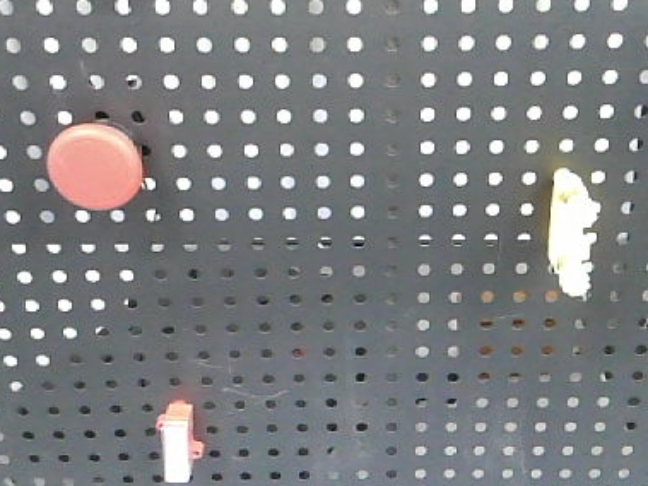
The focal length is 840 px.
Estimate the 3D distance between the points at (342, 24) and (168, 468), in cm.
24.4
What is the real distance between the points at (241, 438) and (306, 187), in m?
0.149
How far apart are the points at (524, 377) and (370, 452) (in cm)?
9.4
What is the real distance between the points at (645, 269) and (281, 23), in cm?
20.7
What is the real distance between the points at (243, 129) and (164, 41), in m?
0.049
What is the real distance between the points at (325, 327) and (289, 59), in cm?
13.5
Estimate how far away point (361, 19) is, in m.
0.352
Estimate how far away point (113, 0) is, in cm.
34.8
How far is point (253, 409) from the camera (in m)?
0.442
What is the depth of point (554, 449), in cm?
45.3
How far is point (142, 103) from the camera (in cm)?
36.4
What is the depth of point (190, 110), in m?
0.367
